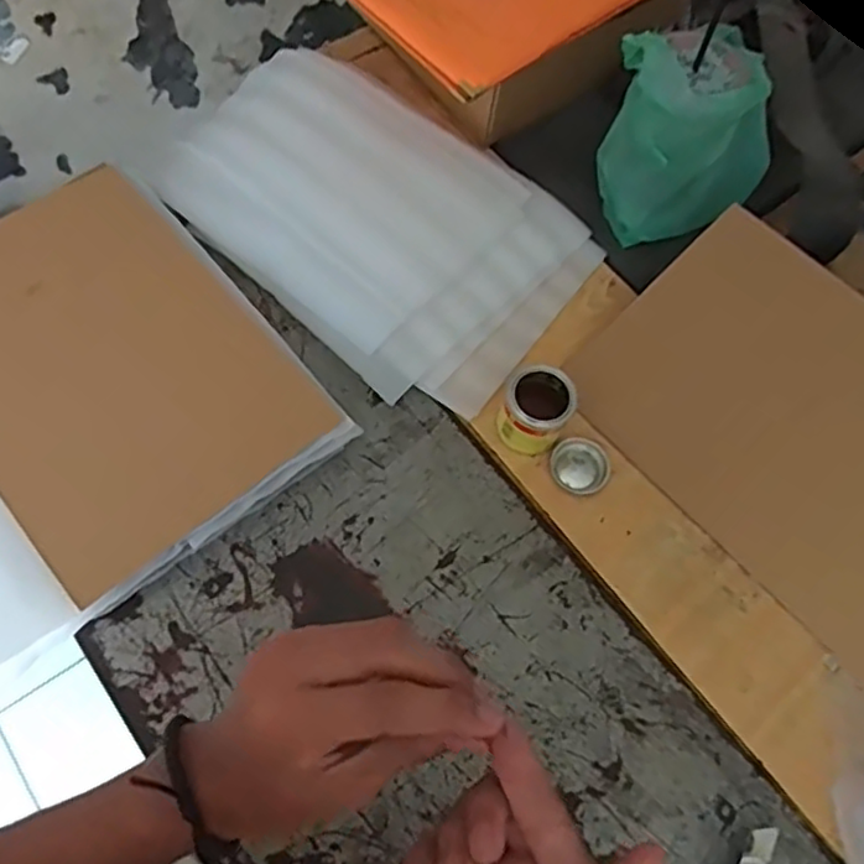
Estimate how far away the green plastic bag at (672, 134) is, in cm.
68.8
